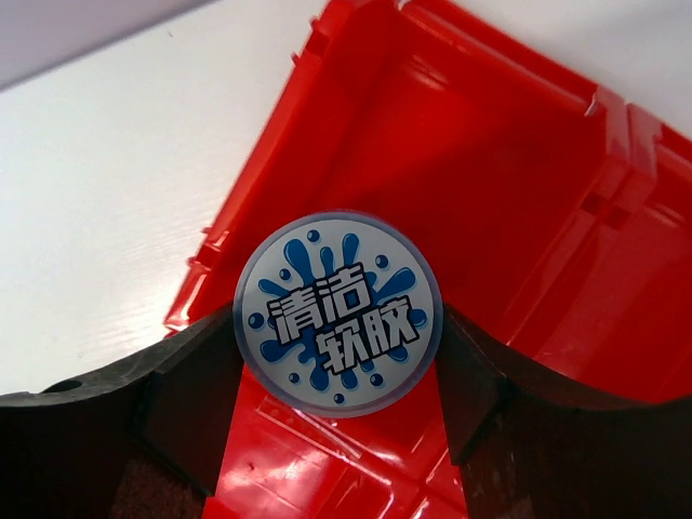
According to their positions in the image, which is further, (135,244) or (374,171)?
(135,244)

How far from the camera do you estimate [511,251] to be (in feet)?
0.72

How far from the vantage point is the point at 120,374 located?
83 millimetres

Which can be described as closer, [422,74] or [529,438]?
[529,438]

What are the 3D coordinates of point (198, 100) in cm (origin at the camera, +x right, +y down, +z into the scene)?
(-8.7, -8.7, 23.3)

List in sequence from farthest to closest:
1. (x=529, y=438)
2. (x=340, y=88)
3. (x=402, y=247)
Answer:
(x=340, y=88) → (x=402, y=247) → (x=529, y=438)

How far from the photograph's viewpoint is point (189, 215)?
0.24m

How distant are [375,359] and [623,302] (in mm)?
169

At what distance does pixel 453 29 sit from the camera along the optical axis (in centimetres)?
18.1

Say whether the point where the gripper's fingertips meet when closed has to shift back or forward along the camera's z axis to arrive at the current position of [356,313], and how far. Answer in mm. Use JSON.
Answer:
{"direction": "back", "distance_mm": 24}

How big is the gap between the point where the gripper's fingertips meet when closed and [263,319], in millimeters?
31

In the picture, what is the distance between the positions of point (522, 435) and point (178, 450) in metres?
0.07

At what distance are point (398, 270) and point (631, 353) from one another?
6.99 inches

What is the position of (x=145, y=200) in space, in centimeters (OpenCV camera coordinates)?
(-12.1, -3.2, 24.3)

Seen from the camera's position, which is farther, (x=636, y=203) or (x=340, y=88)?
(x=340, y=88)

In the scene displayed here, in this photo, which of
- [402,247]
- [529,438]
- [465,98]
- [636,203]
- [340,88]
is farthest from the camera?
[465,98]

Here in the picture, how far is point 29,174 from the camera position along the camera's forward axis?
24.7 cm

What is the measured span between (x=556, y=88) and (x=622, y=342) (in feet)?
0.46

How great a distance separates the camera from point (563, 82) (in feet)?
0.59

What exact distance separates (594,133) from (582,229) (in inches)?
1.99

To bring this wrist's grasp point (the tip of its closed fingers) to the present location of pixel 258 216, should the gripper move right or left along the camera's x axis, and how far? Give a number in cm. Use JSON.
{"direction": "left", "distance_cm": 3.3}

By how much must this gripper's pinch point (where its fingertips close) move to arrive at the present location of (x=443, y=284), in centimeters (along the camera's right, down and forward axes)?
(5.3, -0.4, 8.0)

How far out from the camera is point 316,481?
0.818 feet

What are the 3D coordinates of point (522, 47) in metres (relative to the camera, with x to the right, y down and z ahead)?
(0.073, -0.091, 0.183)

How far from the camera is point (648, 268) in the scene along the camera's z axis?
220 millimetres

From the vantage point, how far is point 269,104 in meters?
0.23

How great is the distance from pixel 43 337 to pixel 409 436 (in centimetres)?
23.4
